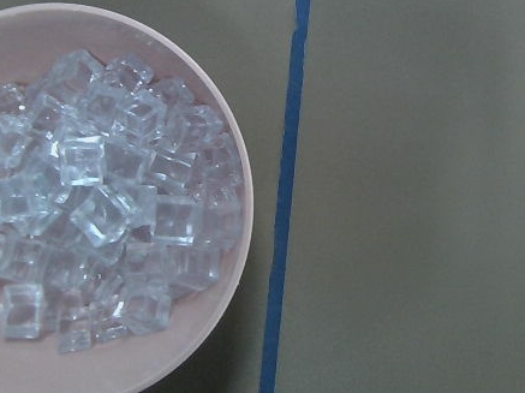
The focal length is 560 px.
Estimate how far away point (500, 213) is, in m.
0.369
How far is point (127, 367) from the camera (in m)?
0.298
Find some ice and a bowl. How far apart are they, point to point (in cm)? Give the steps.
Ice: at (23, 305), depth: about 32.4 cm
Bowl: at (7, 45), depth: about 30.5 cm
Gap in the image plane: about 14.9 cm
Depth gap = 32.4 - 30.5 = 1.9 cm
Distance = sqrt(gap in the image plane^2 + depth gap^2) = sqrt(14.9^2 + 1.9^2) = 15.0 cm
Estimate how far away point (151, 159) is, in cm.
31.8
